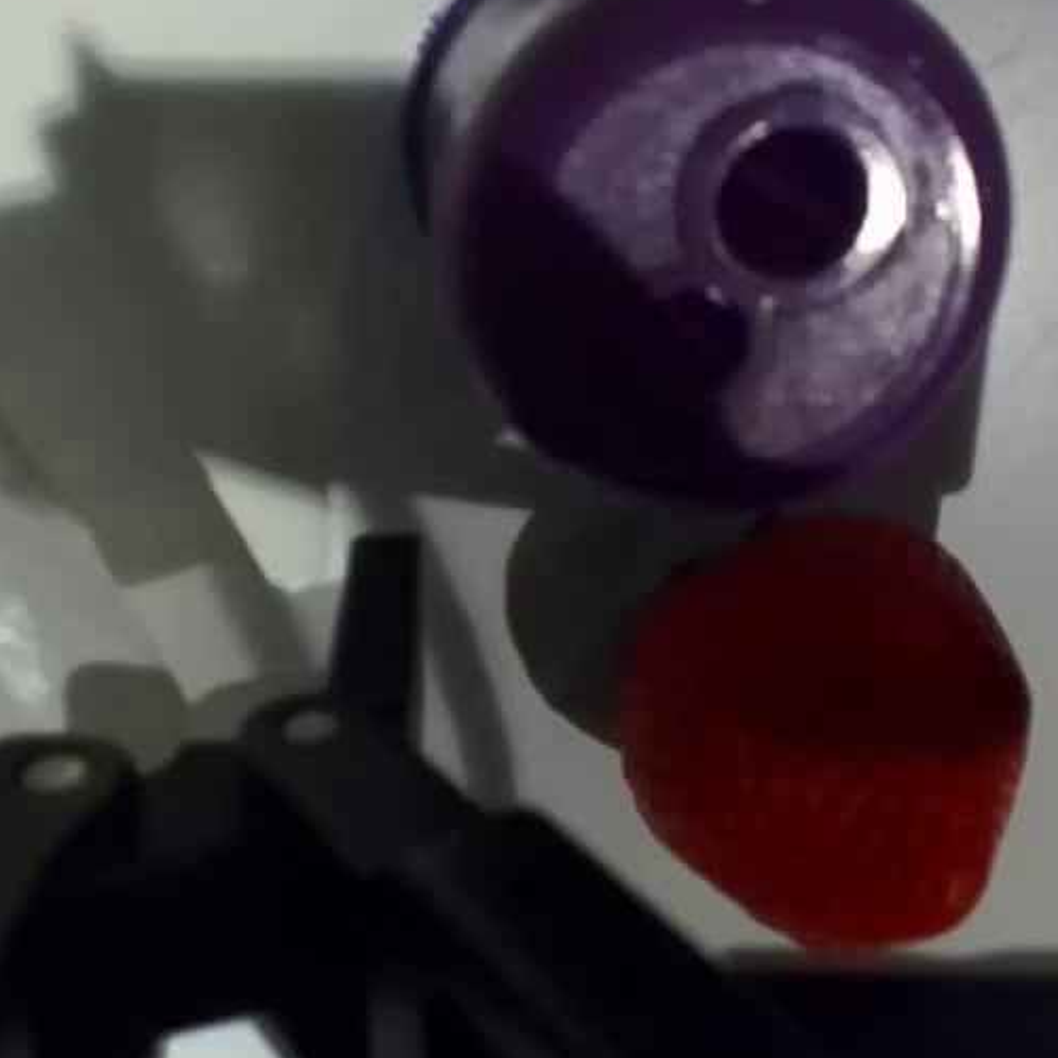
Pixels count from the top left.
1. From the purple cup at pixel (x=743, y=221), how far is the red ball at pixel (x=828, y=748)?
[A] 4.8 inches
[B] 2.5 inches
[C] 17.7 inches
[D] 9.2 inches
B
2. Is the breadth of the red ball smaller than 2.9 inches?
[A] No
[B] Yes
B
3. Identify the one closer to the camera: the purple cup or the red ball.
[A] the purple cup
[B] the red ball
A
